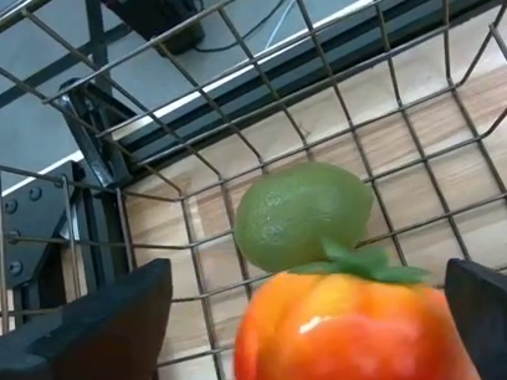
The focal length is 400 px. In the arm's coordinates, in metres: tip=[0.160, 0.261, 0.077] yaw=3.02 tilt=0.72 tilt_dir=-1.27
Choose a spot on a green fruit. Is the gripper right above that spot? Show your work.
Green fruit: at (305, 206)
Spot straight below the gripper: (359, 296)
Gap right in the picture: about -0.012 m
Gap up in the picture: about 0.033 m
Picture right, in the arm's axes = (cos(yaw), sin(yaw)) = (cos(3.02), sin(3.02)) = (-0.993, 0.121)
Picture up, in the arm's axes = (-sin(yaw), cos(yaw)) = (-0.121, -0.993)
Move = gap right * picture right + gap up * picture up = -0.012 * (-0.993, 0.121) + 0.033 * (-0.121, -0.993) = (0.008, -0.034) m
New position = tip + move = (0.160, 0.261) + (0.008, -0.034) = (0.168, 0.227) m
Distance to move = sqrt(0.008^2 + (-0.034)^2) = 0.035 m
Lined up (within 0.02 m)? 0.035 >= 0.02, so no
